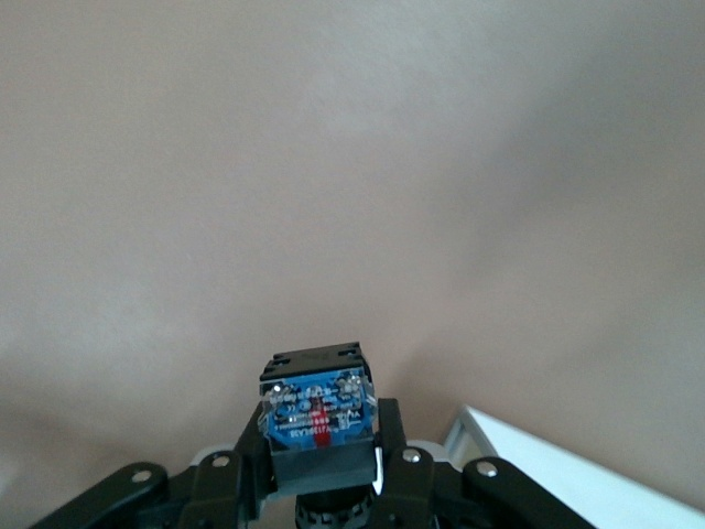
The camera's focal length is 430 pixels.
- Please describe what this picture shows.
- The picture shows black mechanical parts with a blue circuit board in a housing at the bottom, a white straight-edged object at the lower right, and a plain greyish-beige surface filling the rest of the view.
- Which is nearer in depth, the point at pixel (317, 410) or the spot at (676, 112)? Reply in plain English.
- When the point at pixel (317, 410) and the spot at (676, 112) are compared by distance to the camera, the closer is the point at pixel (317, 410).
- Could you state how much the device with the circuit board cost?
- The price of the device cannot be determined from the photo.
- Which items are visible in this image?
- Gripper parts, a circuit board, a white object, a plain surface
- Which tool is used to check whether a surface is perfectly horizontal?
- A spirit level
